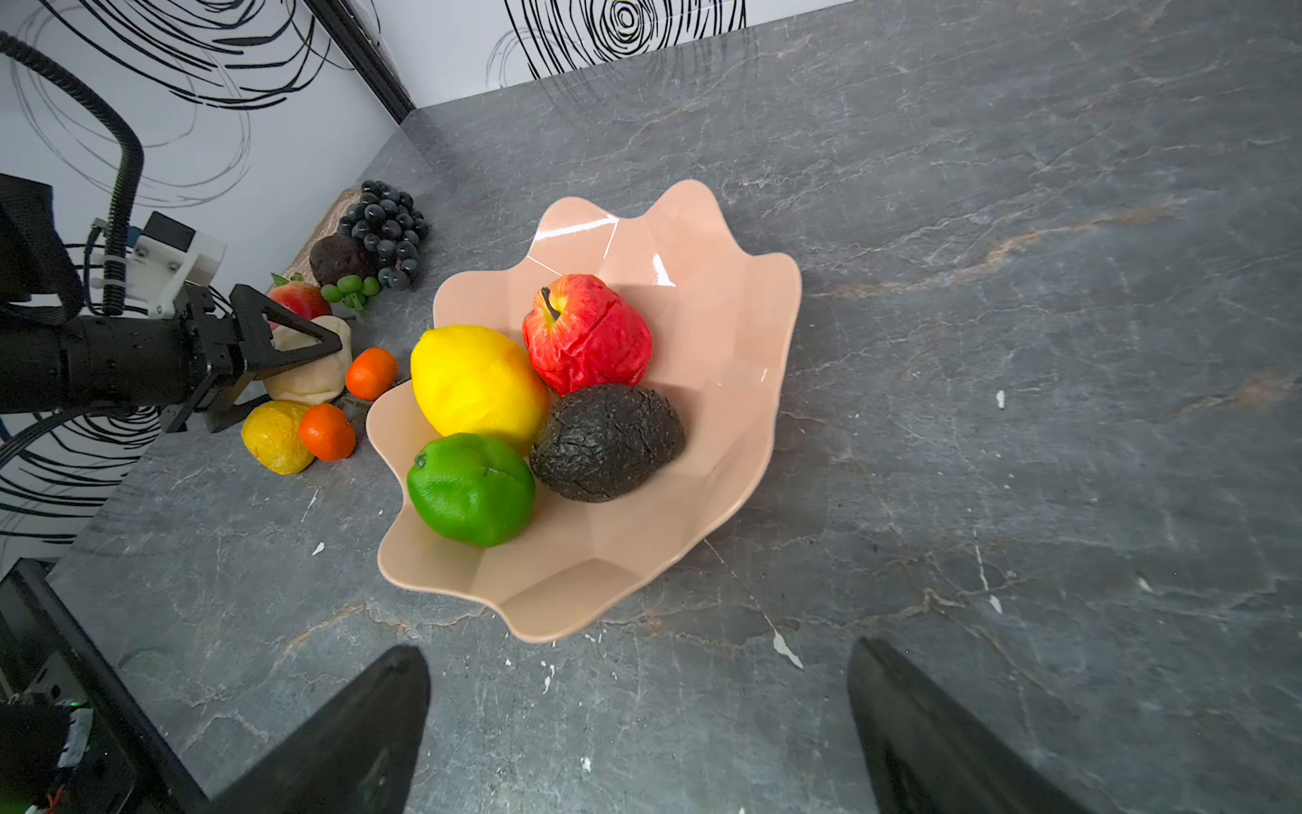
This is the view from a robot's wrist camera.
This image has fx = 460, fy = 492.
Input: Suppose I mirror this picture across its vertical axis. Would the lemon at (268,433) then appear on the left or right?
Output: right
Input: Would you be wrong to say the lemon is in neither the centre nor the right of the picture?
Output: no
